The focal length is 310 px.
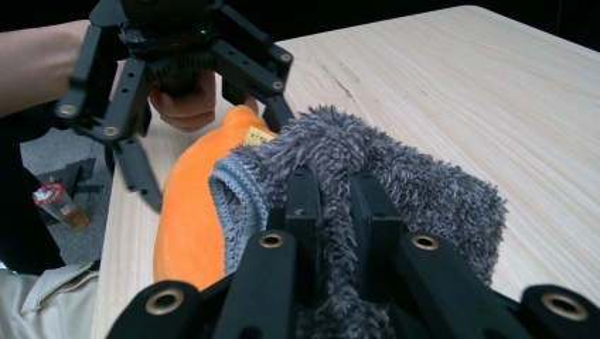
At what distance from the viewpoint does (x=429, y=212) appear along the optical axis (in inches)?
4.00

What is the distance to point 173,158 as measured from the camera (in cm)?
30.8

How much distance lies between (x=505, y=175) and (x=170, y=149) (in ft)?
1.039

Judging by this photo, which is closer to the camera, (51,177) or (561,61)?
(561,61)

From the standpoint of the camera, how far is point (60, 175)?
1.319m

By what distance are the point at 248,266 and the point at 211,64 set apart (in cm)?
15.5

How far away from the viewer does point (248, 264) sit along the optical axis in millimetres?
63

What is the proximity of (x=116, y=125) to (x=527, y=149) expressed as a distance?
32.9 centimetres

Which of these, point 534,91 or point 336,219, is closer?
point 336,219

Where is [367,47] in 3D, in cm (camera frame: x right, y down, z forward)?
(10.2, -18.4, 46.2)

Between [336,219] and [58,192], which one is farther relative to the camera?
[58,192]

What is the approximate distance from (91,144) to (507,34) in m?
1.704

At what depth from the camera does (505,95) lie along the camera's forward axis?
0.347m

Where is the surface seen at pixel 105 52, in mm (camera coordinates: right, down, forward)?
(-109, -66, 172)

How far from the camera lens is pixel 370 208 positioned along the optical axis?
0.251 feet

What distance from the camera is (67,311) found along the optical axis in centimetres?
28.8

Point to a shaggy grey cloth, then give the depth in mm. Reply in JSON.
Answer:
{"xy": [395, 175], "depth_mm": 105}

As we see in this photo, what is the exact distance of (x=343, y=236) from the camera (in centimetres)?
8.8
